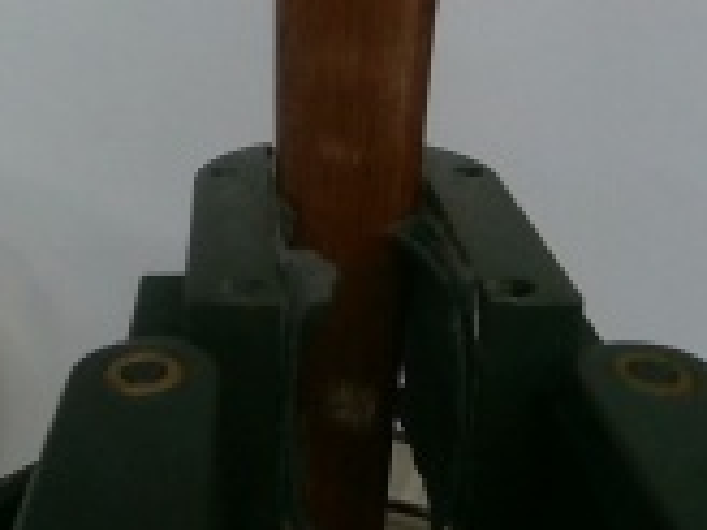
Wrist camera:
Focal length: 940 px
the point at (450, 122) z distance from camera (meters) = 0.201
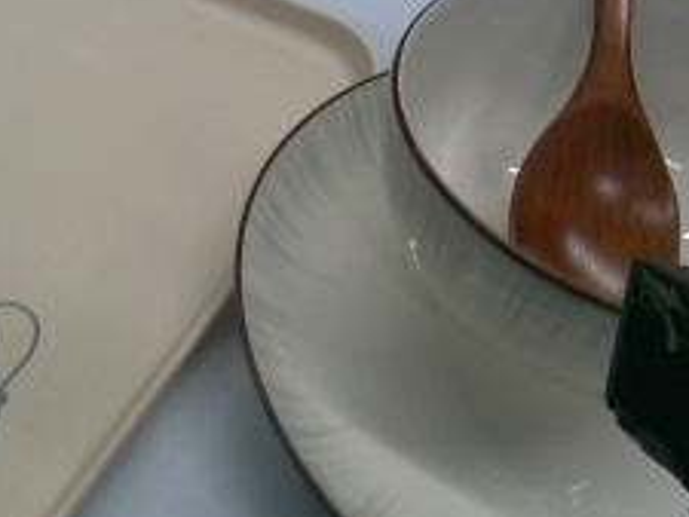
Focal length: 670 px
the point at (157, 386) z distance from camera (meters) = 0.171
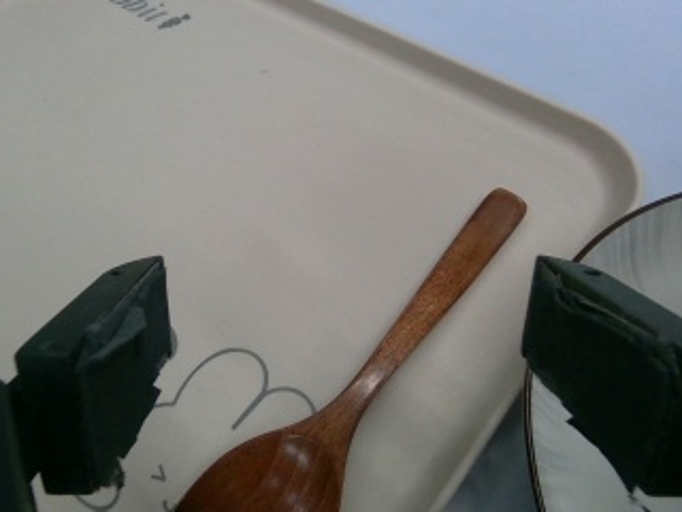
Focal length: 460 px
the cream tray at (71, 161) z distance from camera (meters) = 0.214
